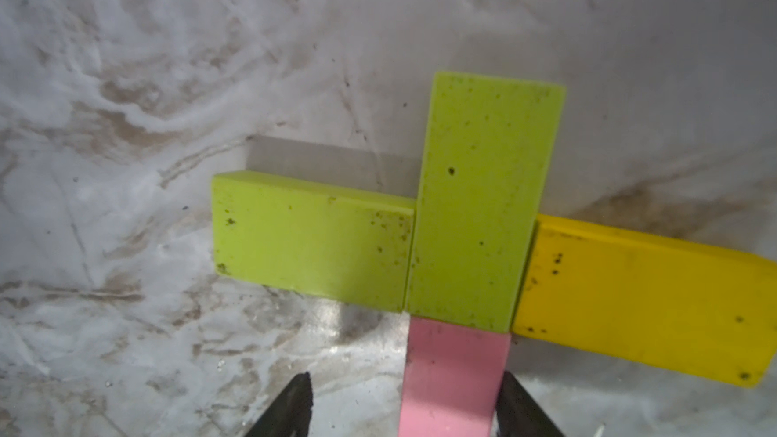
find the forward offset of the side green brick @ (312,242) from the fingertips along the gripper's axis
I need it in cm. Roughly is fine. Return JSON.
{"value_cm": 1}
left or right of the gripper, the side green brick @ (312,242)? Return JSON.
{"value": "left"}
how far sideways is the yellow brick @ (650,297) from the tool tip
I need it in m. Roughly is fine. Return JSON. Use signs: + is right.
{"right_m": 0.06}
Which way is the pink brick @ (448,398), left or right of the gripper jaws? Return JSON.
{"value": "right"}
